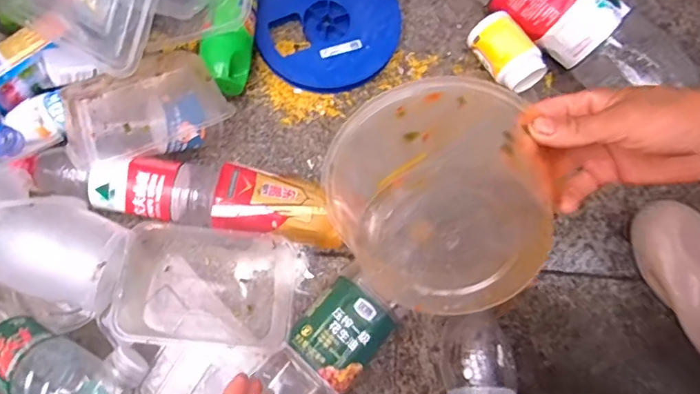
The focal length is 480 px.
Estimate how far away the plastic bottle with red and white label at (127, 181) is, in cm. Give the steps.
Endpoints: (11, 164), (213, 193)
Physical size ≈ 21.6 cm
Size in the image = √((213 - 11)² + (193 - 164)²) = 204 px
Depth = focal length × physical size / size in the image = 480 × 21.6 / 204 = 50.8 cm
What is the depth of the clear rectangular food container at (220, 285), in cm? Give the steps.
Endpoints: (116, 287), (293, 307)
Physical size ≈ 18.2 cm
Size in the image = √((293 - 116)² + (307 - 287)²) = 178 px
Depth = focal length × physical size / size in the image = 480 × 18.2 / 178 = 49.1 cm
